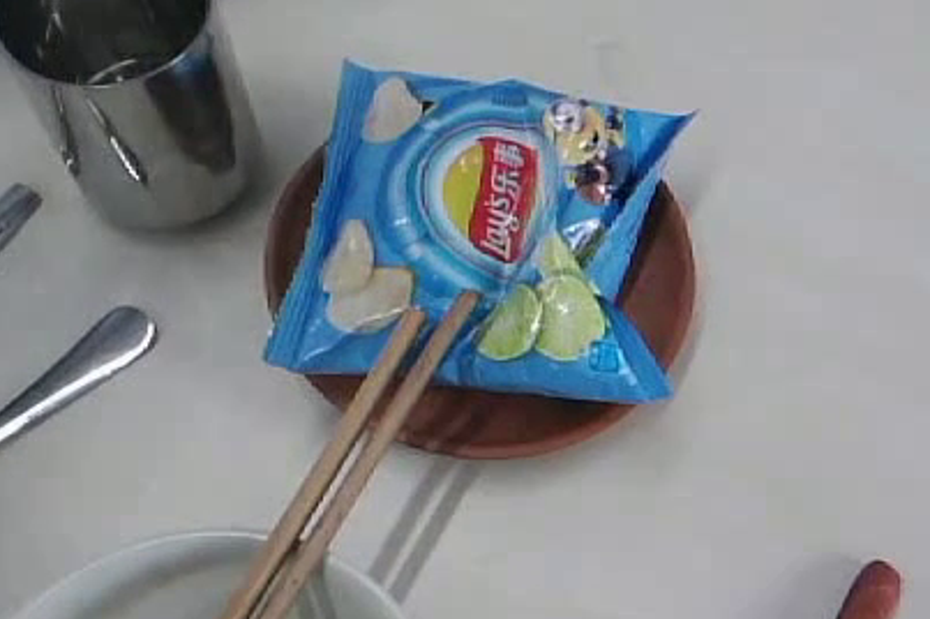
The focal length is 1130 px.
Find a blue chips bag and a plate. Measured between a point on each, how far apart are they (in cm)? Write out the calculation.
Blue chips bag: pixel (508, 190), depth ≈ 37.7 cm
Plate: pixel (458, 421), depth ≈ 38.3 cm
Difference in the image plane ≈ 7.8 cm
Depth difference = 38.3 - 37.7 = 0.6 cm
Total distance = sqrt(difference in the image plane^2 + depth difference^2) = sqrt(7.8^2 + 0.6^2) = 7.8 cm
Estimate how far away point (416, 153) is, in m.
0.380
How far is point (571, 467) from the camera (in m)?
0.392
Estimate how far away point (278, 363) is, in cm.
34.8
